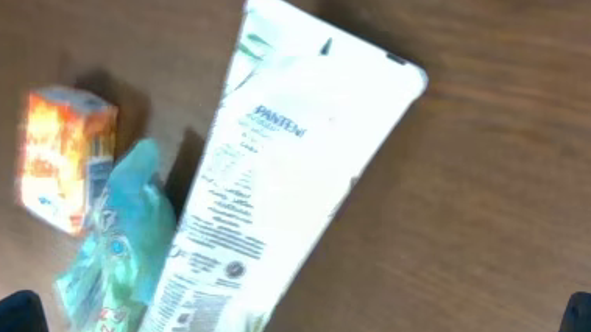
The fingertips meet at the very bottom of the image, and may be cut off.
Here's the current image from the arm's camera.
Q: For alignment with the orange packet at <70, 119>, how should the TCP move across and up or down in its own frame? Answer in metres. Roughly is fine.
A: left by 0.12 metres, then down by 0.04 metres
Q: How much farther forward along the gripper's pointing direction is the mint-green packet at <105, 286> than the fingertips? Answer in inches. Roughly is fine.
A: 5 inches
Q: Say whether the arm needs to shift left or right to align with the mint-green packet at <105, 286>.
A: left
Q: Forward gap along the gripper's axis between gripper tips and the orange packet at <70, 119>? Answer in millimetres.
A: 183 millimetres
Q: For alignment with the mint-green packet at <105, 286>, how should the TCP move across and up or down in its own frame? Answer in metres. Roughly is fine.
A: left by 0.09 metres, then down by 0.10 metres
